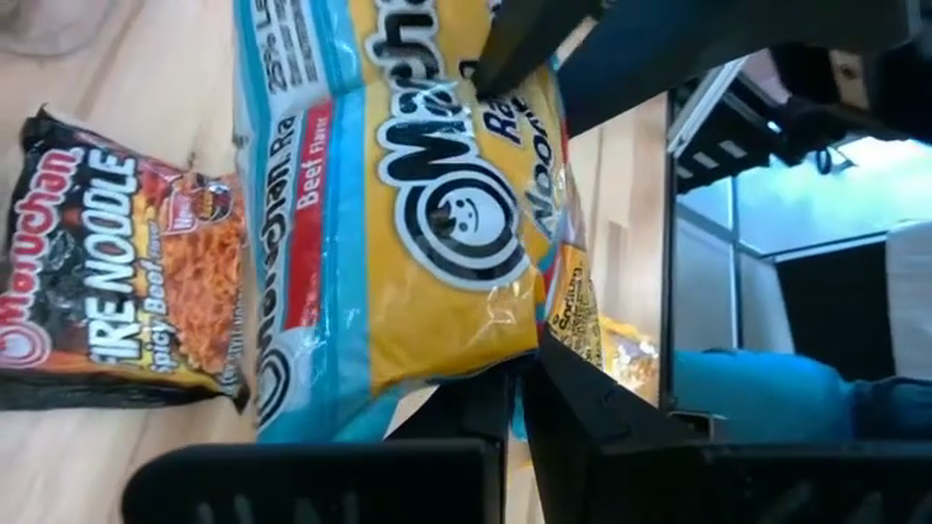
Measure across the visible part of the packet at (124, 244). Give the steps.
Physical span ≈ 12.5 cm
Edge pixels: (124, 147), (124, 406)
Span in pixels = 406 − 147 = 259 px
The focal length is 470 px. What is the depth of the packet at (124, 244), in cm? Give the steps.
Depth = focal length × physical span ÷ span in pixels = 470 × 12.5 ÷ 259 = 22.7 cm
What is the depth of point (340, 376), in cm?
7.8
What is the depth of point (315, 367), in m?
0.079
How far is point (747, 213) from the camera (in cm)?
236.1
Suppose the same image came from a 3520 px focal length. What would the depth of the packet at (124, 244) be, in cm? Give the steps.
Depth = focal length × physical span ÷ span in pixels = 3520 × 12.5 ÷ 259 = 169.9 cm
